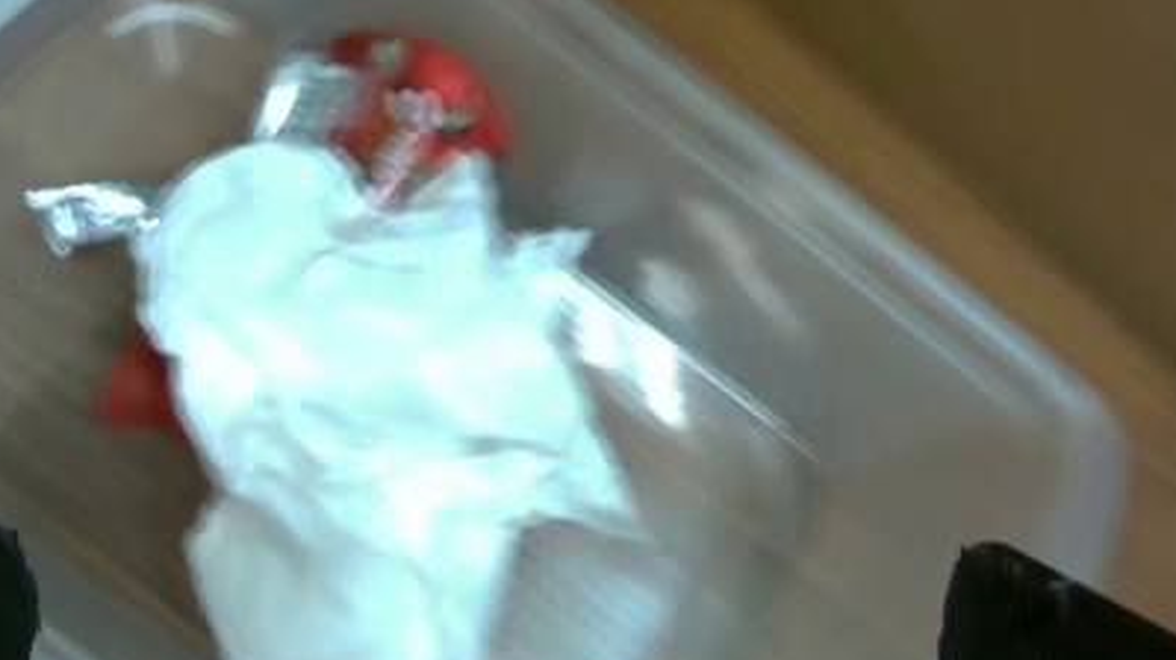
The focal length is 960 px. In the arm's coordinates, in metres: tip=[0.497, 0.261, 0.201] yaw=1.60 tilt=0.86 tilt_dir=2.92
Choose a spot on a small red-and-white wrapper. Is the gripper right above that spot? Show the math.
Small red-and-white wrapper: pixel (402, 107)
Going straight down, the gripper lands at: (307, 592)
Offset right in the picture ~ 0.014 m
Offset up in the picture ~ 0.130 m
Picture right, in the arm's axes = (cos(yaw), sin(yaw)) = (cos(1.60), sin(1.60)) = (-0.029, 1.000)
Picture up, in the arm's axes = (-sin(yaw), cos(yaw)) = (-1.000, -0.029)
Move = offset right * picture right + offset up * picture up = 0.014 * (-0.029, 1.000) + 0.130 * (-1.000, -0.029) = (-0.130, 0.010) m
Goal = tip + move = (0.497, 0.261) + (-0.130, 0.010) = (0.367, 0.271) m
Length of the move = sqrt((-0.130)**2 + 0.010**2) = 0.130 m
Lined up (within 0.02 m)? 0.130 >= 0.02, so no
